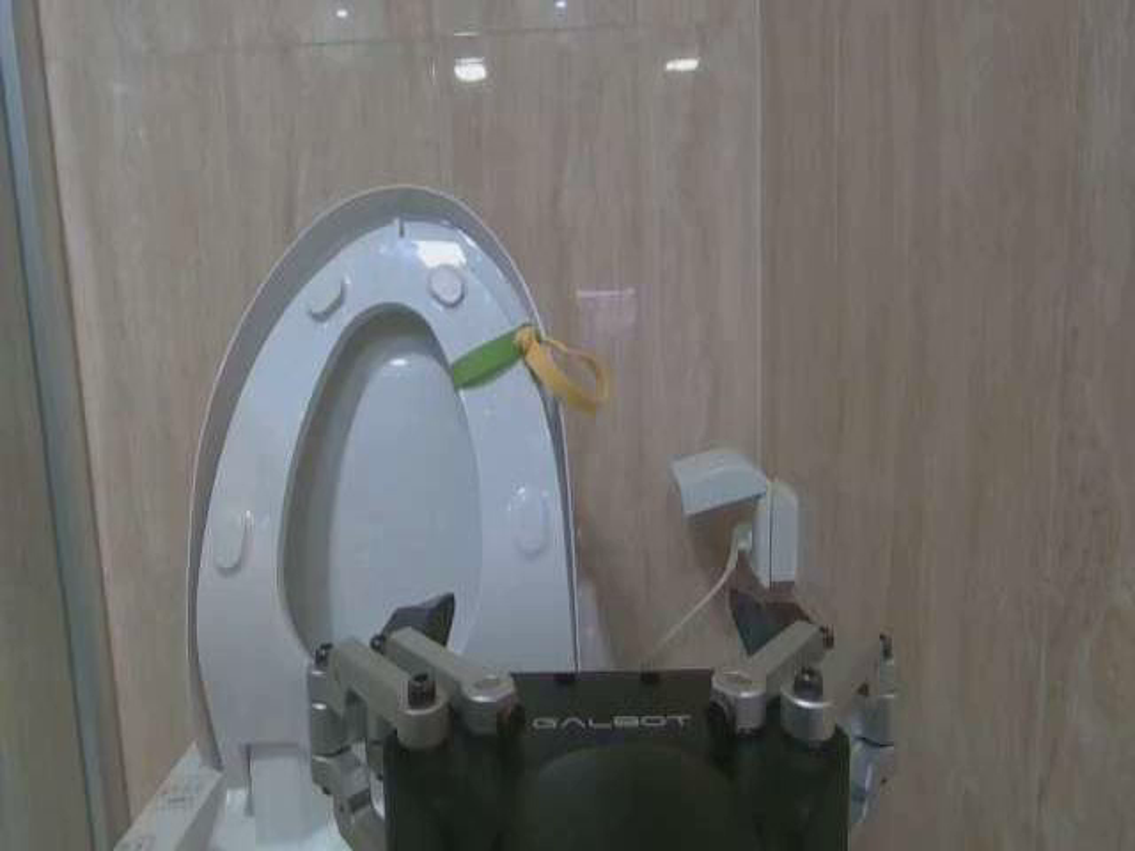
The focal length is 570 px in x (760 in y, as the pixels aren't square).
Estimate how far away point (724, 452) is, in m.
0.871
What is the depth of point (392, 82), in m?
0.859
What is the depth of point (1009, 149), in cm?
38.8
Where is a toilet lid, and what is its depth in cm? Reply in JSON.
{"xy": [364, 488], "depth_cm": 60.6}
